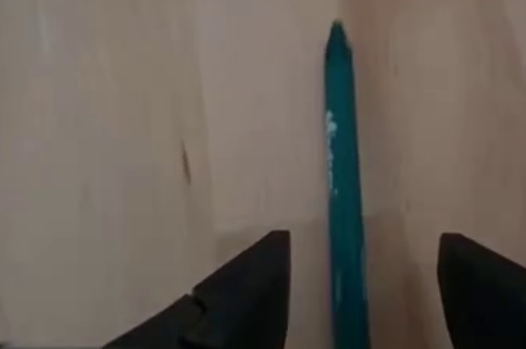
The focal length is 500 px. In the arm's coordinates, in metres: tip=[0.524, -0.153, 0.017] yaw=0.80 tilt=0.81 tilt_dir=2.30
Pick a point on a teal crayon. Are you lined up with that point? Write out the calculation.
Teal crayon: at (344, 186)
Spot straight below the gripper: (366, 277)
Gap right in the image ≈ -0.005 m
Gap up in the image ≈ 0.023 m
Image right, in the arm's axes = (cos(yaw), sin(yaw)) = (cos(0.80), sin(0.80)) = (0.697, 0.717)
Image up, in the arm's axes = (-sin(yaw), cos(yaw)) = (-0.717, 0.697)
Move = gap right × image right + gap up × image up = -0.005 × (0.697, 0.717) + 0.023 × (-0.717, 0.697) = (-0.020, 0.012) m
Target = tip + move = (0.524, -0.153) + (-0.020, 0.012) = (0.504, -0.141) m
Length of the move = √((-0.020)² + 0.012²) = 0.023 m
Lined up (within 0.02 m)? 0.023 ≥ 0.02, so no
